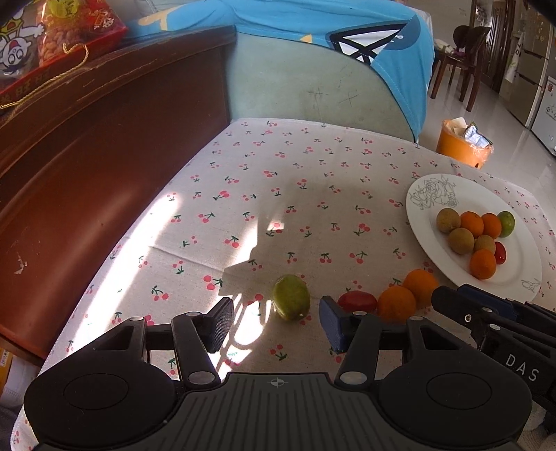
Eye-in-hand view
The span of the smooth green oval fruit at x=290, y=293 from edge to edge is 2.8 cm.
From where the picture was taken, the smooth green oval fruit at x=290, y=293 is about 18.5 cm away.
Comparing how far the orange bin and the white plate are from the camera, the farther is the orange bin.
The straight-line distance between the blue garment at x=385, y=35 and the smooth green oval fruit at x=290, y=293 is 35.1 cm.
